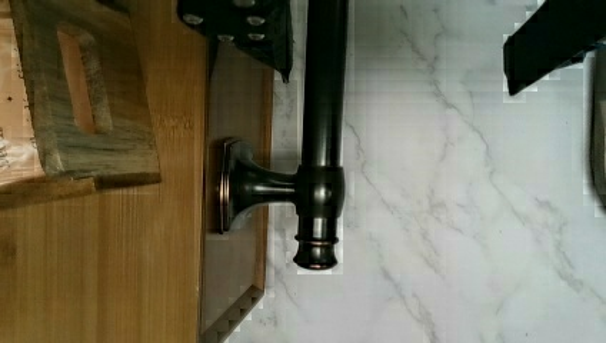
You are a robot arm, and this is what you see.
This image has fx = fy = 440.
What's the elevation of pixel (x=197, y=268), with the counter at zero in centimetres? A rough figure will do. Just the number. 13
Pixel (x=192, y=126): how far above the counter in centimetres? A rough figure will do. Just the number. 13
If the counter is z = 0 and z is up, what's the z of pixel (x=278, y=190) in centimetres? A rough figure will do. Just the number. 8
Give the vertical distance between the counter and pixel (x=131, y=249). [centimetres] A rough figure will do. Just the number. 13
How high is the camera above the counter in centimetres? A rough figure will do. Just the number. 31
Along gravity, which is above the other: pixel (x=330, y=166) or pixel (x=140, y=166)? pixel (x=140, y=166)
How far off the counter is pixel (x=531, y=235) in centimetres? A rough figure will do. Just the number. 0
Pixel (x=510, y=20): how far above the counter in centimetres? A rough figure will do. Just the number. 0
